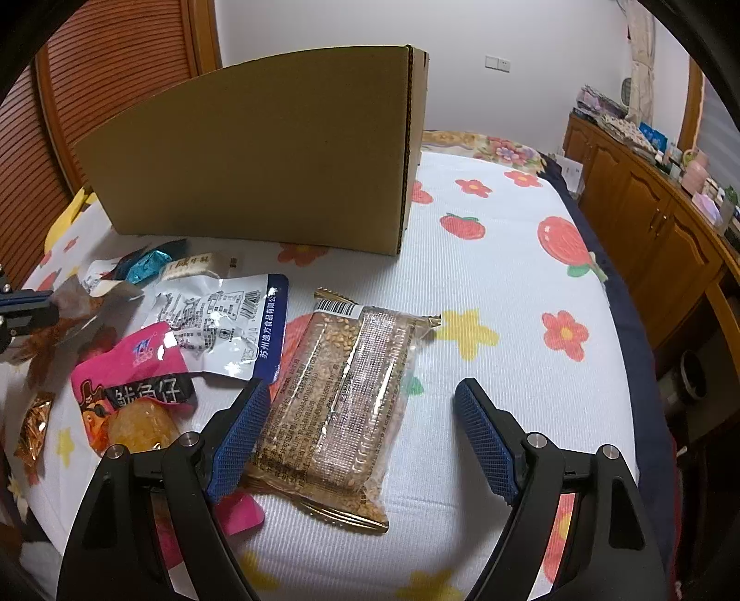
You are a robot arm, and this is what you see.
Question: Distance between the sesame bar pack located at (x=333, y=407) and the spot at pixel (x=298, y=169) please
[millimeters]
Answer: Just about 119 millimetres.

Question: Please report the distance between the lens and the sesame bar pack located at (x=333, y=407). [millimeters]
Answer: About 97 millimetres.

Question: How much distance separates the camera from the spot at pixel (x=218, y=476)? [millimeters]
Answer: I'd estimate 60 millimetres.

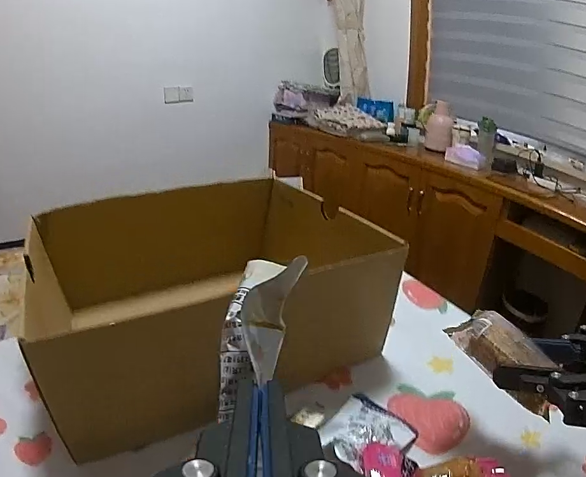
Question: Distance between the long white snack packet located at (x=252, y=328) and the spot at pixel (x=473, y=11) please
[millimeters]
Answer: Just about 2114 millimetres.

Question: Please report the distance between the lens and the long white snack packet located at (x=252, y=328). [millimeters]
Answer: About 127 millimetres.

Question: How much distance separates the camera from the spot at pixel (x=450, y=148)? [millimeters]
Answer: I'd estimate 1541 millimetres.

